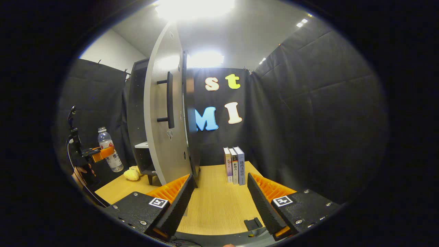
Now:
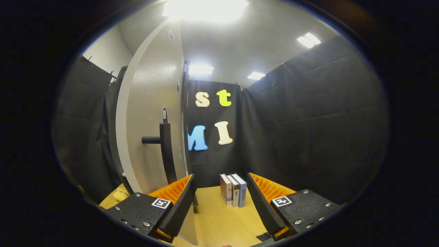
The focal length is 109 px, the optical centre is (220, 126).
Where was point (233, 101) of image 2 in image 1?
[242, 84]
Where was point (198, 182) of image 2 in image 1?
[207, 160]
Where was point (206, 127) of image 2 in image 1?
[216, 108]
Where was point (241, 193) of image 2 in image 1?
[240, 166]
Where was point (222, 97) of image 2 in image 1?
[231, 80]
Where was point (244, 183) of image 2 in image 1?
[241, 153]
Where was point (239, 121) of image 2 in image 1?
[248, 101]
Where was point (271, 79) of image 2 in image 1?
[273, 59]
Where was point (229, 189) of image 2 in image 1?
[228, 160]
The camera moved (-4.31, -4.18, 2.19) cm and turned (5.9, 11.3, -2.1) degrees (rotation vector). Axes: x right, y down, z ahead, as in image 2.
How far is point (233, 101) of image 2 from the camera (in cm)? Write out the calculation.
Match in image 1: (242, 84)
Lens distortion: too large to triangulate
Depth ≈ 45.3 cm
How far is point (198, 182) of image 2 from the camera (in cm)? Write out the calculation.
Match in image 1: (207, 160)
Lens distortion: too large to triangulate
Depth ≈ 33.1 cm
